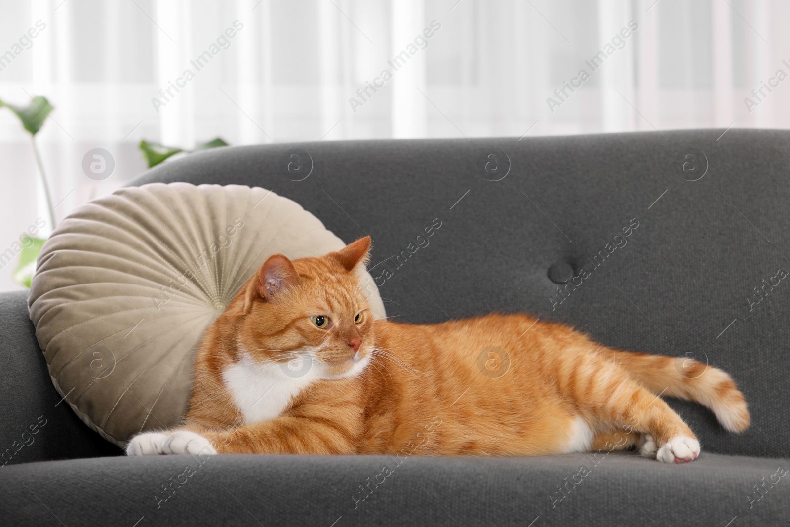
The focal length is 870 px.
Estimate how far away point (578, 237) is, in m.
1.02
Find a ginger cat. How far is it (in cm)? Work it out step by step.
Location: (420, 379)
Edges: (197, 360), (747, 412)
Apparent size = sqrt((747 - 197)**2 + (412 - 360)**2) = 552 px
True size ~ 53.7 cm
Depth = focal length * true size / apparent size = 870 * 53.7 / 552 = 84.6 cm
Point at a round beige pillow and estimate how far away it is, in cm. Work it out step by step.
Location: (154, 293)
Edges: (50, 375), (277, 195)
Apparent size = sqrt((277 - 50)**2 + (375 - 195)**2) = 290 px
True size ~ 28.6 cm
Depth = focal length * true size / apparent size = 870 * 28.6 / 290 = 85.8 cm
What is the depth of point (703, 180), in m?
1.01
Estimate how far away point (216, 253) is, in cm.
90.0
